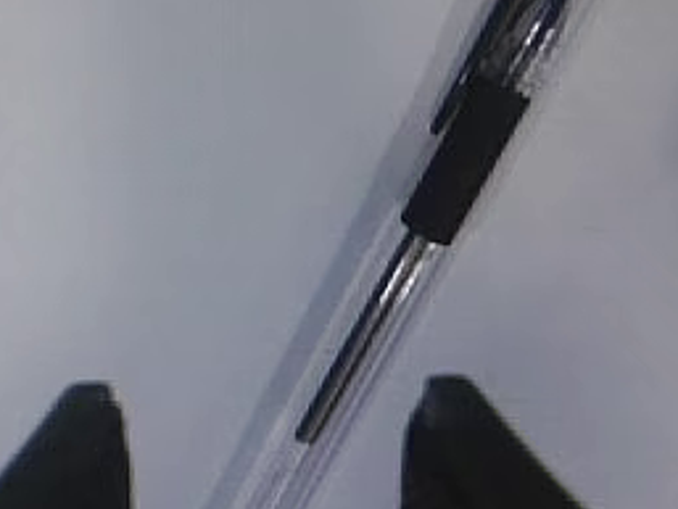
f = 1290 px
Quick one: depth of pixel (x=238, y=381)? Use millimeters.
Roughly 243 mm.
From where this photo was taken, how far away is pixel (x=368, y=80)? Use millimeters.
Roughly 226 mm.
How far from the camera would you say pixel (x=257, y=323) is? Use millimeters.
Roughly 240 mm.
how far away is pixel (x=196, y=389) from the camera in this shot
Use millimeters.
Roughly 243 mm.
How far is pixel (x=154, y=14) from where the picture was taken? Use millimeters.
Roughly 221 mm.
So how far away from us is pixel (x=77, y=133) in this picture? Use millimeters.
Roughly 227 mm.
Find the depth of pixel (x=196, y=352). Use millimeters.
Roughly 241 mm.
